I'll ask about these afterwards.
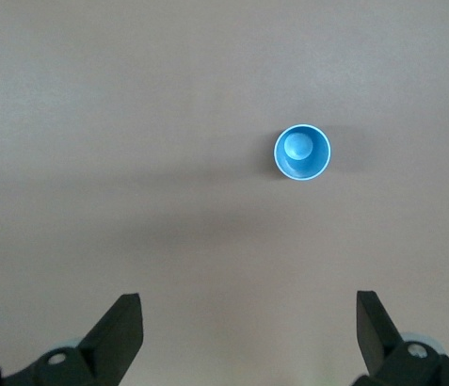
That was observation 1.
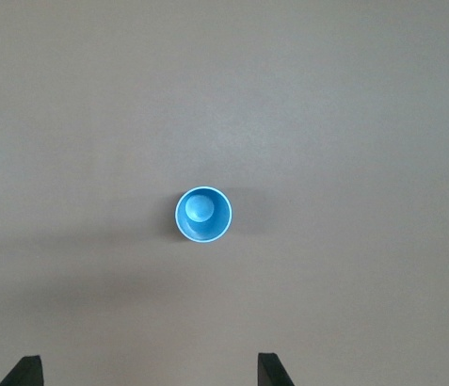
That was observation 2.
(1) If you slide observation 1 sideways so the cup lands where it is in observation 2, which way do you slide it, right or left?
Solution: left
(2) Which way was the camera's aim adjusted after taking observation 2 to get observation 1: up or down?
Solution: down
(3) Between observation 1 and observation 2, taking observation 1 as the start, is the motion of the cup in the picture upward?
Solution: no
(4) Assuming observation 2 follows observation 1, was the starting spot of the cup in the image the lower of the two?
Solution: no
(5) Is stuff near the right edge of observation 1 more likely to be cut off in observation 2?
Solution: no
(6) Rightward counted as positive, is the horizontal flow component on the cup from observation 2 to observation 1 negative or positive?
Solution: positive
